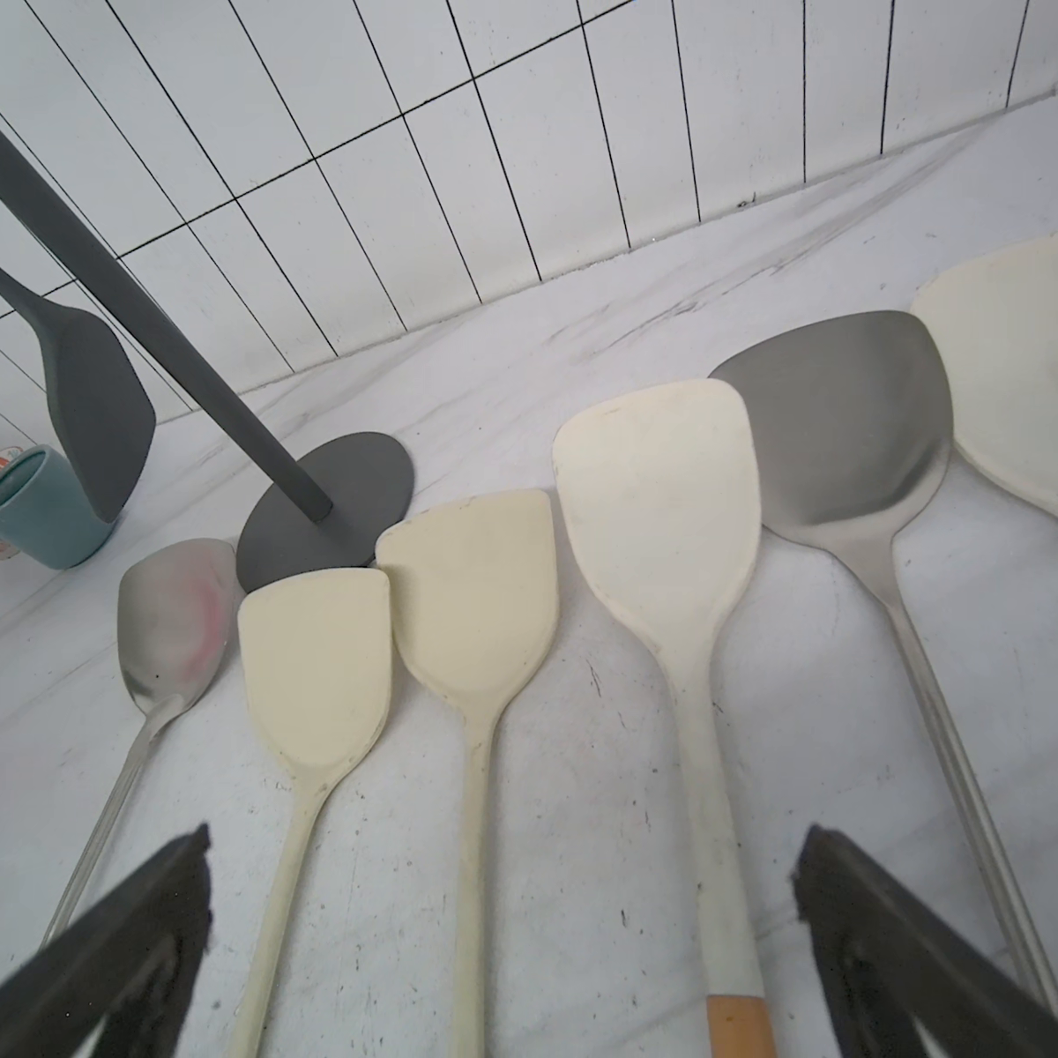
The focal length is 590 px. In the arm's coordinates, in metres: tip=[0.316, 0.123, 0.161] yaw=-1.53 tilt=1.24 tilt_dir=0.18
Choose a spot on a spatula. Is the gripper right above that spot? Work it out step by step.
Spatula: at (653, 457)
Going straight down, the gripper lands at: (673, 996)
Offset right in the image ≈ 0.035 m, after correcting for the viewing angle (in raw pixels, the point is left of the landing spot)
Offset up in the image ≈ 0.186 m
Image right, in the arm's axes = (cos(yaw), sin(yaw)) = (cos(-1.53), sin(-1.53)) = (0.041, -0.999)
Image up, in the arm's axes = (-sin(yaw), cos(yaw)) = (0.999, 0.041)
Move = offset right · image right + offset up · image up = 0.035 · (0.041, -0.999) + 0.186 · (0.999, 0.041) = (0.187, -0.027) m
Target = tip + move = (0.316, 0.123) + (0.187, -0.027) = (0.503, 0.096) m
Length of the move = √(0.187² + (-0.027)²) = 0.189 m
Lined up (within 0.02 m)? 0.189 ≥ 0.02, so no
